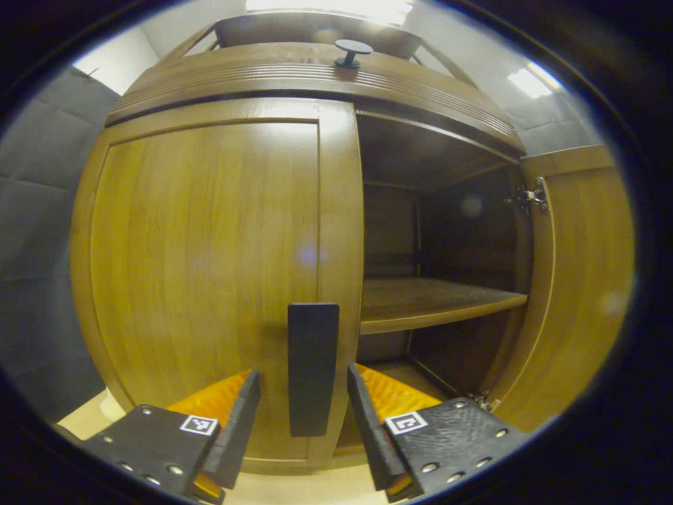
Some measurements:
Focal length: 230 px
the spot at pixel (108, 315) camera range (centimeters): 13
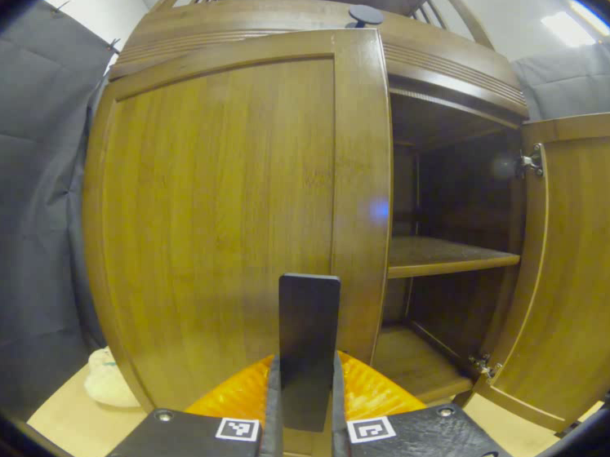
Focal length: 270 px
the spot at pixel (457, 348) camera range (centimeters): 45
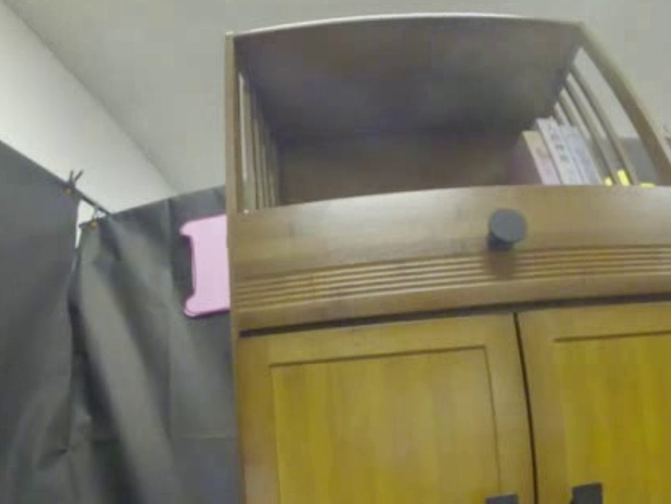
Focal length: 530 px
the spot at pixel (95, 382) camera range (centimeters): 144
